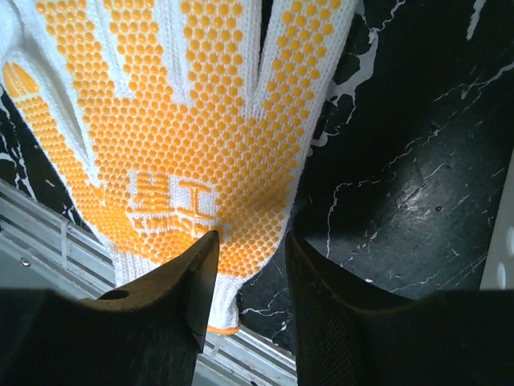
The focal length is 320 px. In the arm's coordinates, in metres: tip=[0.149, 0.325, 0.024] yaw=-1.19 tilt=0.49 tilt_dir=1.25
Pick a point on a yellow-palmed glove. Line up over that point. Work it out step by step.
Yellow-palmed glove: pixel (173, 130)
Where the gripper would land: (252, 237)
Error right in the image ≈ -0.033 m
Error up in the image ≈ 0.050 m
Image right, in the arm's axes = (cos(yaw), sin(yaw)) = (cos(-1.19), sin(-1.19)) = (0.372, -0.928)
Image up, in the arm's axes = (-sin(yaw), cos(yaw)) = (0.928, 0.372)
Move = error right * image right + error up * image up = -0.033 * (0.372, -0.928) + 0.050 * (0.928, 0.372) = (0.034, 0.049) m
Target = tip + move = (0.149, 0.325) + (0.034, 0.049) = (0.183, 0.374) m
Length of the move = sqrt(0.034^2 + 0.049^2) = 0.060 m
Lined up before the move (within 0.02 m)? 0.060 >= 0.02, so no
